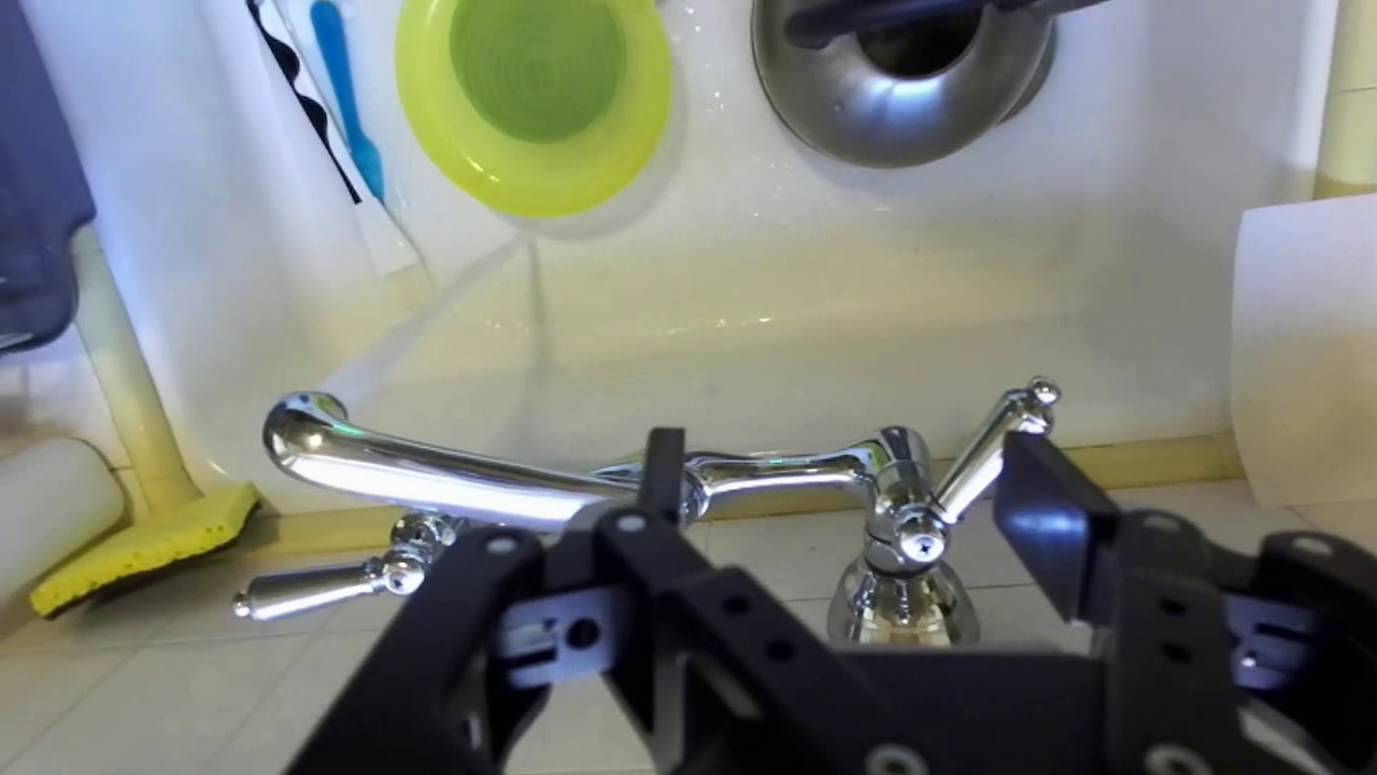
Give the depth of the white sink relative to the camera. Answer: Maybe 0.625 meters.
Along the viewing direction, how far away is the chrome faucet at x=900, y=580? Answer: Maybe 0.362 meters.
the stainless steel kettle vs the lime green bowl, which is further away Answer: My answer is the lime green bowl.
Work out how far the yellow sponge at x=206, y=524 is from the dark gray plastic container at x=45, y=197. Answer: Around 0.211 meters, point to point.
